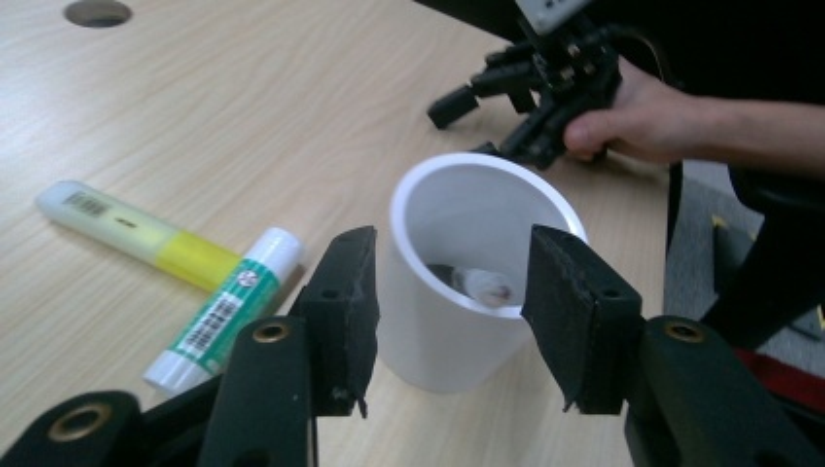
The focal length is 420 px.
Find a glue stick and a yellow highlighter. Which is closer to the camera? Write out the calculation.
Glue stick: at (189, 362), depth: about 18.8 cm
Yellow highlighter: at (80, 209), depth: about 23.2 cm
Depths: 18.8 < 23.2
Closer: glue stick
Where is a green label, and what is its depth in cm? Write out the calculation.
Pixel: (232, 308)
Endpoints: (193, 360), (263, 266)
Size in pixels = sqrt((263 - 193)^2 + (360 - 266)^2) = 117 px
True size: about 5.5 cm
Depth = focal length * true size / size in pixels = 420 * 5.5 / 117 = 19.7 cm
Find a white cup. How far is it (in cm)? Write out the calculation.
Pixel: (471, 199)
Endpoints: (399, 376), (518, 166)
Size in pixels = sqrt((518 - 399)^2 + (376 - 166)^2) = 241 px
True size: about 12.3 cm
Depth = focal length * true size / size in pixels = 420 * 12.3 / 241 = 21.4 cm
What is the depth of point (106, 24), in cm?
35.7
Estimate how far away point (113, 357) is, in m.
0.205
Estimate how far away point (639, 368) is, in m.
0.071
